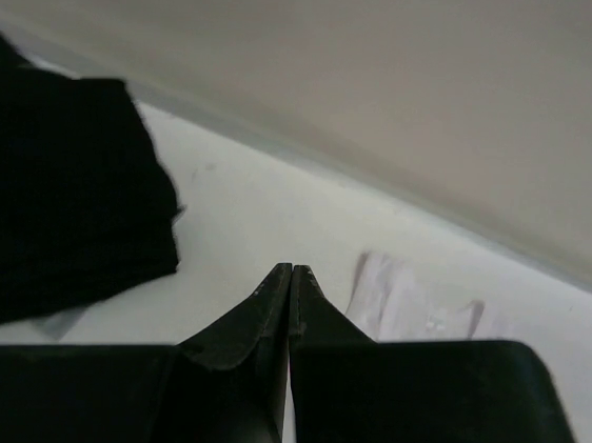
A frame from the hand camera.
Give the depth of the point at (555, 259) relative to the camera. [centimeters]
51.7
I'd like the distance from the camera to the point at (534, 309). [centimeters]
46.8
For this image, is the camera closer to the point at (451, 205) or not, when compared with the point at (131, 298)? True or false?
false
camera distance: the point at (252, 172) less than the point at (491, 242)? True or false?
true
